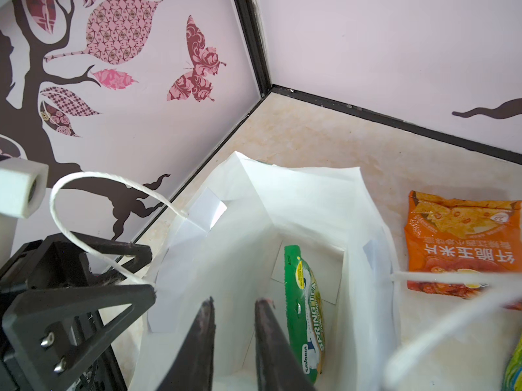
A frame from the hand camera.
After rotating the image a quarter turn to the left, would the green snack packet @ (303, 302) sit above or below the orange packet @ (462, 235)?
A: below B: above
A: below

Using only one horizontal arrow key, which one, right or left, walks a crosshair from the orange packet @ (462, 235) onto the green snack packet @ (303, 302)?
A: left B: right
A: left

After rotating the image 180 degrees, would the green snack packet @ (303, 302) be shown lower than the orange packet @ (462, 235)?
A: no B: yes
A: no

